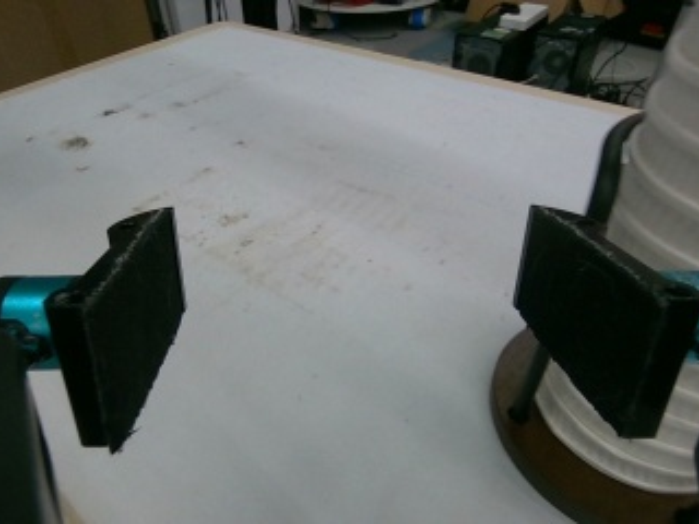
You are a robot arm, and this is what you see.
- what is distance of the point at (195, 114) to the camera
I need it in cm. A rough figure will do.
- 47 cm.
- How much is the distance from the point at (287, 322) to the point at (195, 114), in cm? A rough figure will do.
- 30 cm.
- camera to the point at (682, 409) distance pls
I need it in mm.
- 149 mm.
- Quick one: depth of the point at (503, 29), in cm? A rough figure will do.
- 164 cm.
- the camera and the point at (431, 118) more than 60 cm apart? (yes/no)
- No.
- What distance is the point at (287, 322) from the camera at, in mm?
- 262 mm.
